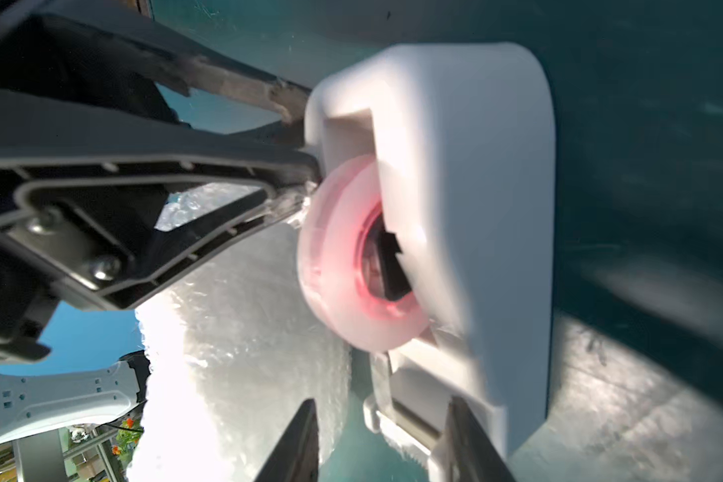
**Question:** Compared with the right side of the image, does the left side show less or more of the bubble wrap located at 242,352?
**Answer:** more

**Question:** After spinning the image half a turn, is the bubble wrap located at 242,352 on the right-hand side?
**Answer:** yes

